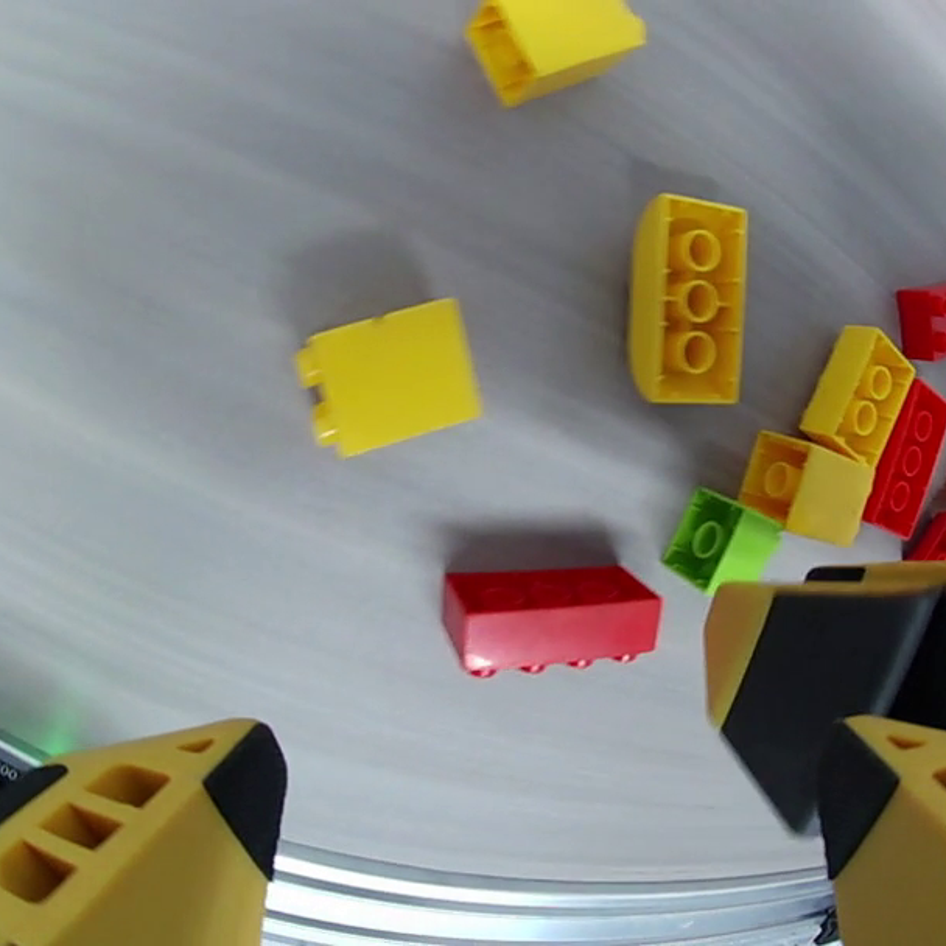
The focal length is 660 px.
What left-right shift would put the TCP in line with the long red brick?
Right: 0.5 centimetres.
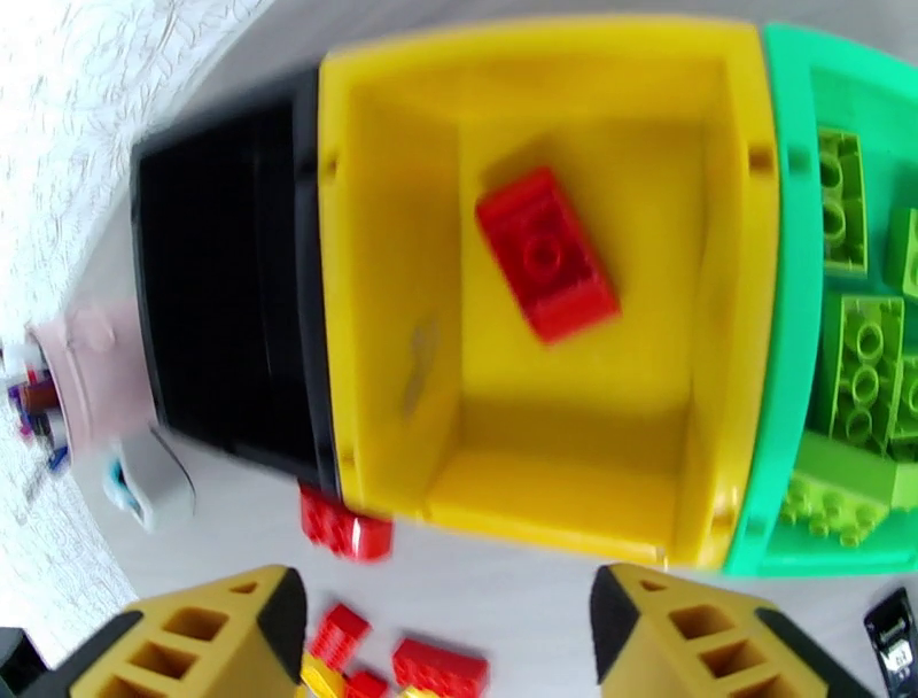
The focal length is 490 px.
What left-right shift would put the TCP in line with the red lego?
Right: 3.0 centimetres.
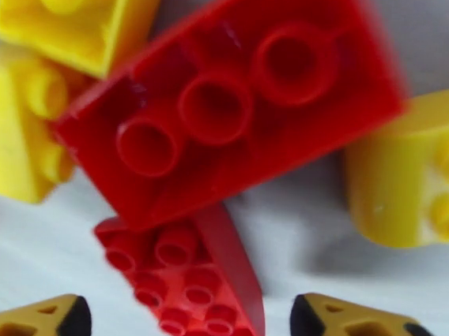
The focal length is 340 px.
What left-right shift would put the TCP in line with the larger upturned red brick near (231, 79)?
Right: 0.3 centimetres.
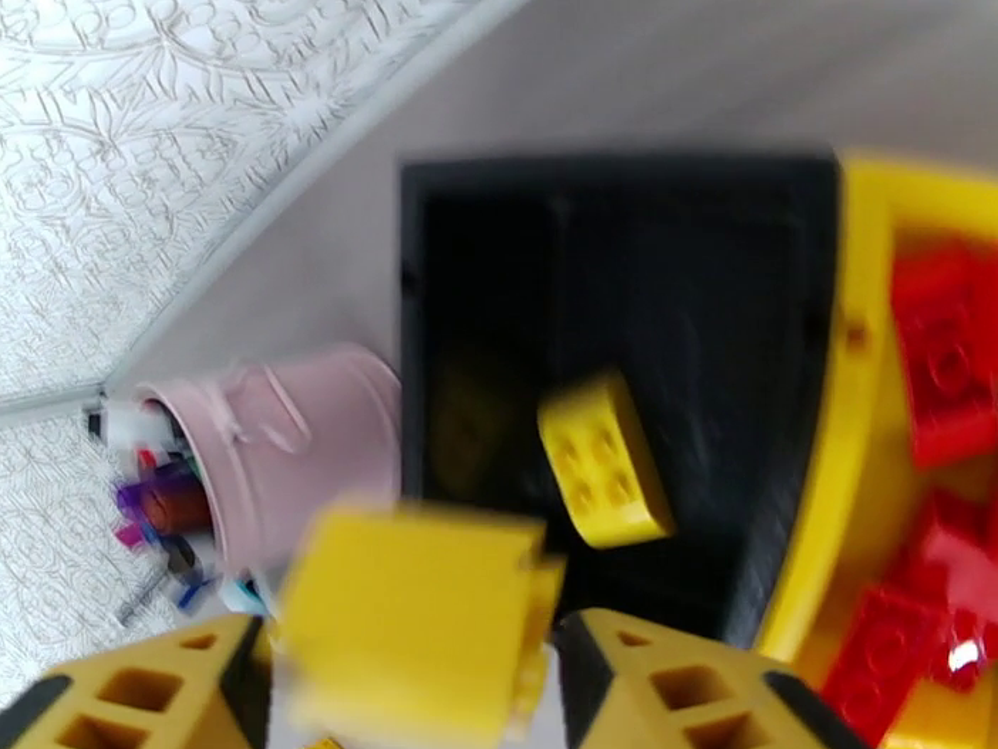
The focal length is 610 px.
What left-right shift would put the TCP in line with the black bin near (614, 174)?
Right: 3.9 centimetres.
